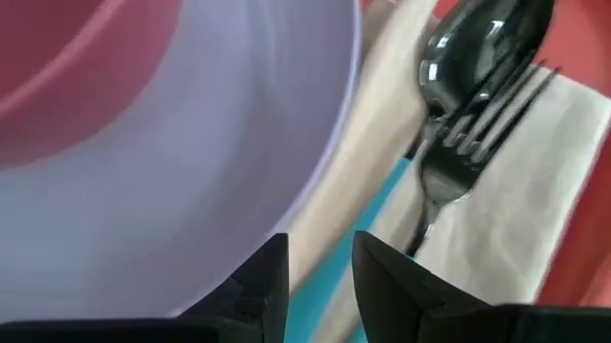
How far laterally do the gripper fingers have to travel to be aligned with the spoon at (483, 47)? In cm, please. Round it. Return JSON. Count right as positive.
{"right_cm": 7}

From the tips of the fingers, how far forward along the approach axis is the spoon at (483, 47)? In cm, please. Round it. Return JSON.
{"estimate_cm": 6}

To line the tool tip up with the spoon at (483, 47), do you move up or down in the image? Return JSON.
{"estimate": "up"}

